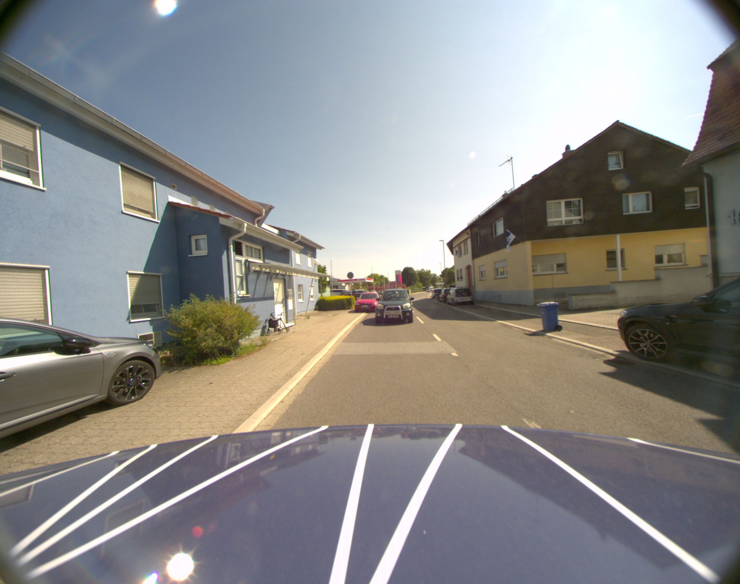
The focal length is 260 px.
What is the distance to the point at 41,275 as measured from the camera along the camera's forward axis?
496cm

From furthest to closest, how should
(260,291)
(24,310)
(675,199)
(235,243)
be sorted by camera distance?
(675,199), (260,291), (235,243), (24,310)

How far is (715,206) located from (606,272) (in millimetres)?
11349

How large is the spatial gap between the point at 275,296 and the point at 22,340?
8.65m

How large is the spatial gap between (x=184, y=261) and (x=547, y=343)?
36.5ft

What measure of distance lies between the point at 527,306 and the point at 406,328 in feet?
32.9

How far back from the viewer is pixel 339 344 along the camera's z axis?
8.42 meters

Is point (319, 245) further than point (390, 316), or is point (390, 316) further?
point (319, 245)

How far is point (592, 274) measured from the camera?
55.9 feet

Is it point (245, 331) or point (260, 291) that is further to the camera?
point (260, 291)

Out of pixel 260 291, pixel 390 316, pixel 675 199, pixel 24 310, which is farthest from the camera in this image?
pixel 675 199

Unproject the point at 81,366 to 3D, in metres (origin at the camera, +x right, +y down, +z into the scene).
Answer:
(-3.55, 0.87, 3.18)

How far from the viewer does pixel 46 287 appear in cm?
505

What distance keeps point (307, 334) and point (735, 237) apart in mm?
12985

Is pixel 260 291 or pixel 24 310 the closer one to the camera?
pixel 24 310

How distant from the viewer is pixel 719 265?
7106 mm

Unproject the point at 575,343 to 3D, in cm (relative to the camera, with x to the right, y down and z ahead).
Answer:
(570, 135, 728)

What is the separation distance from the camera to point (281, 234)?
1728 cm

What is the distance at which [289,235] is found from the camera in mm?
17218

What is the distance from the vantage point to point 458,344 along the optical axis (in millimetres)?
7879

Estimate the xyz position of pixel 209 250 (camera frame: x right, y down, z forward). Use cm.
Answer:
(-489, -133, 783)

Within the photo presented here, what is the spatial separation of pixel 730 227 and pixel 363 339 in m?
10.6

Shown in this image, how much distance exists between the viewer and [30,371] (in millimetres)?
2803
